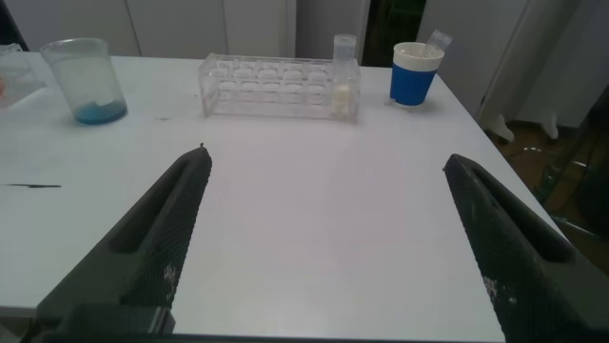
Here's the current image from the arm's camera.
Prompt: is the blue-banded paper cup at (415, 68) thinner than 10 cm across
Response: yes

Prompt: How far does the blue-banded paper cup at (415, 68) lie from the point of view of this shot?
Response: ~47.3 cm

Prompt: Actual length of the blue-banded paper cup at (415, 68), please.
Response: ~10.5 cm

